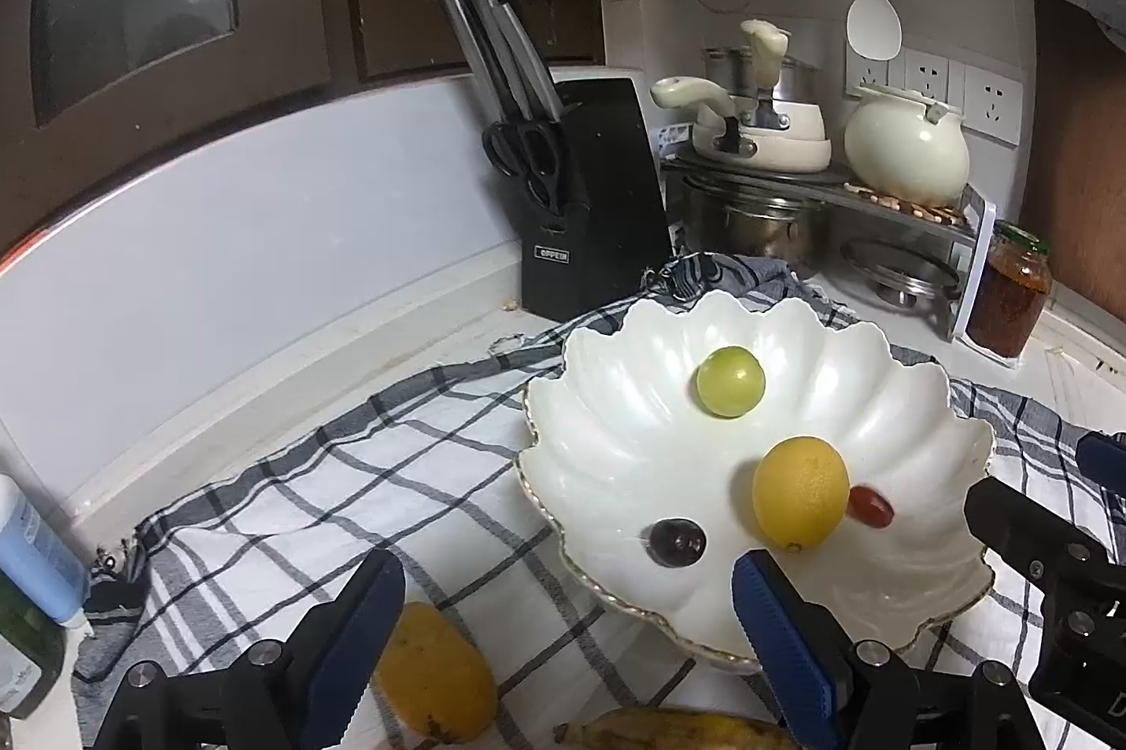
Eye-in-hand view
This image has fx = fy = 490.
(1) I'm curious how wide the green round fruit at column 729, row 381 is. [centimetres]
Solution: Approximately 5.1 cm.
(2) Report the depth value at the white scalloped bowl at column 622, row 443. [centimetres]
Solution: The depth is 31.3 cm.
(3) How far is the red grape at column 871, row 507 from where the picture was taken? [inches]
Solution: 9.7 in or so.
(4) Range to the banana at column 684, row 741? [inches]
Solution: The depth is 6.3 in.
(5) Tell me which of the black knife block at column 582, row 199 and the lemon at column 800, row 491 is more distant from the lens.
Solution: The black knife block is farther.
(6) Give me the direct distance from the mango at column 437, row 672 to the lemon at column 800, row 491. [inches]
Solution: I'd say 7.5 in.
